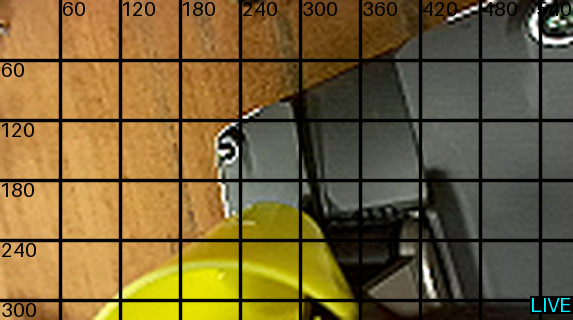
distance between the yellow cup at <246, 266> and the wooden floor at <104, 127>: 66.6 in.
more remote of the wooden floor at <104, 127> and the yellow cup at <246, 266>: The wooden floor.
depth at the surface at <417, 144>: 16.4 in.
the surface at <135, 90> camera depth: 52.0 in.
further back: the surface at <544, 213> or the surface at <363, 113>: The surface at <363, 113>.
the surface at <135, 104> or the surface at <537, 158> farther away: The surface at <135, 104>.
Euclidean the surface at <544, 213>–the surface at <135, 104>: 55.2 in.
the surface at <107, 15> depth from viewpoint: 53.7 in.
